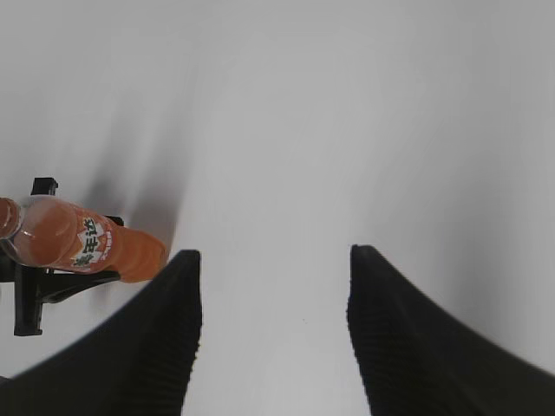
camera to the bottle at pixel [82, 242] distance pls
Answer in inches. 14.9 in
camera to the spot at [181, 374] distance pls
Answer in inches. 4.0 in
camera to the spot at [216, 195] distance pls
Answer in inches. 20.9 in
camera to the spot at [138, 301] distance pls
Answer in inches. 3.5 in
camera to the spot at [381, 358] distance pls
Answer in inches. 3.6 in
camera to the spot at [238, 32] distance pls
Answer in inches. 23.3 in
